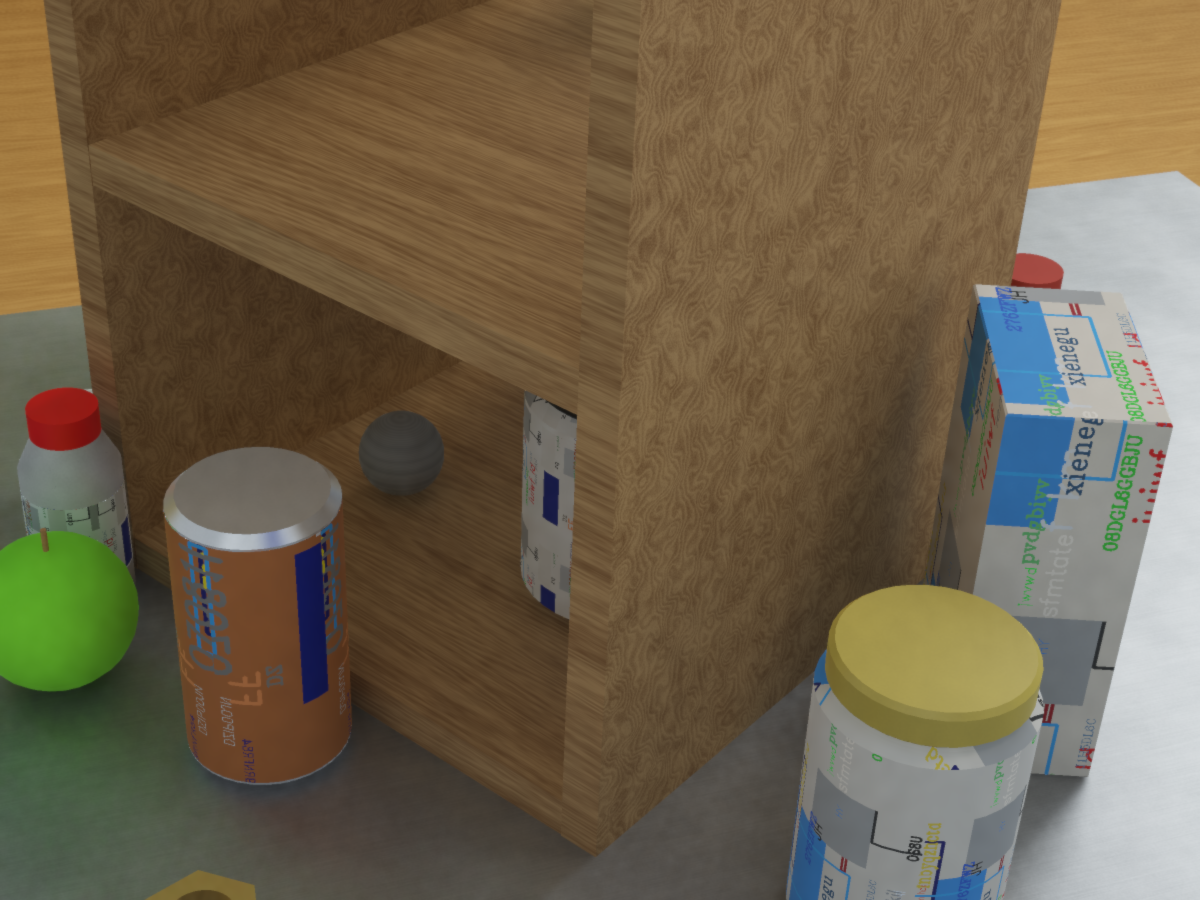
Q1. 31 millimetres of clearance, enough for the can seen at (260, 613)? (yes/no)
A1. No

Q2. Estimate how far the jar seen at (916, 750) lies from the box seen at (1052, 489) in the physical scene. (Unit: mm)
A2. 132

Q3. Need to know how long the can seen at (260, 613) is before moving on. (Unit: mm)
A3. 133

